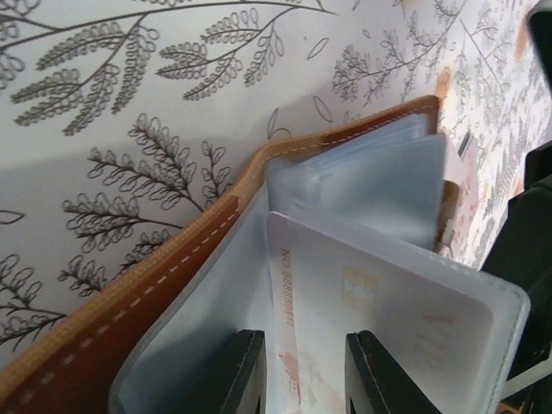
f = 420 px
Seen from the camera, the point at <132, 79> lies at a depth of 7.8 cm.
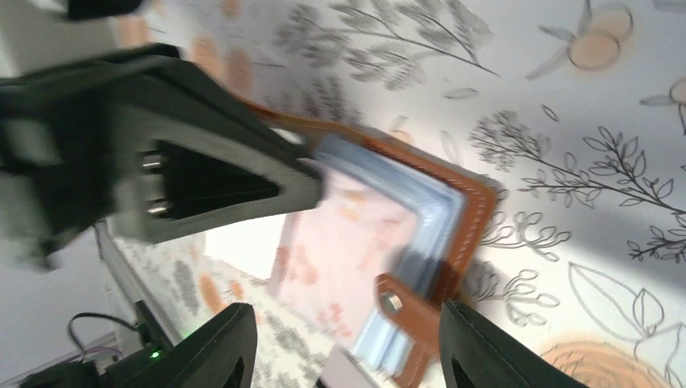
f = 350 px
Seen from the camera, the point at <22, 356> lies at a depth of 62.0 cm.
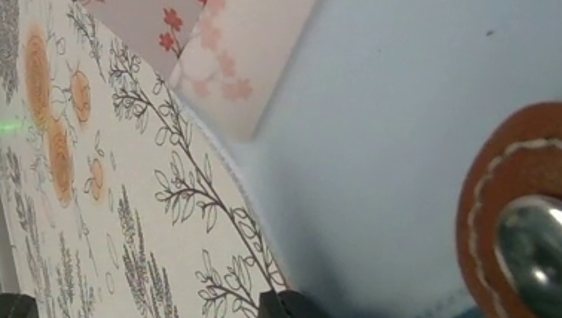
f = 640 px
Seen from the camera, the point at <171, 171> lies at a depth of 14.0 cm.
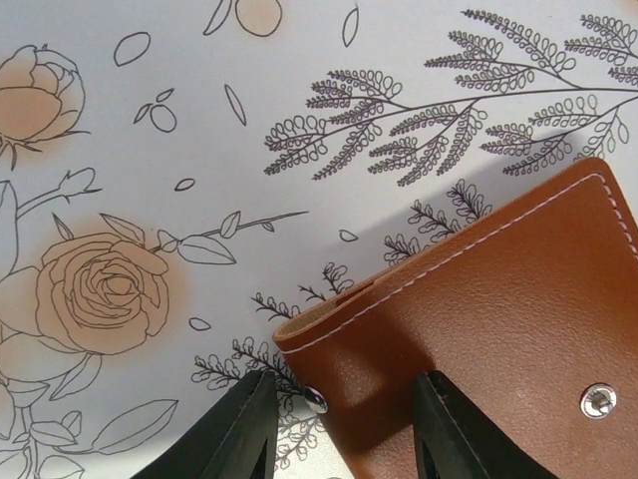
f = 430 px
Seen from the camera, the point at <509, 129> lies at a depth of 9.6 cm.
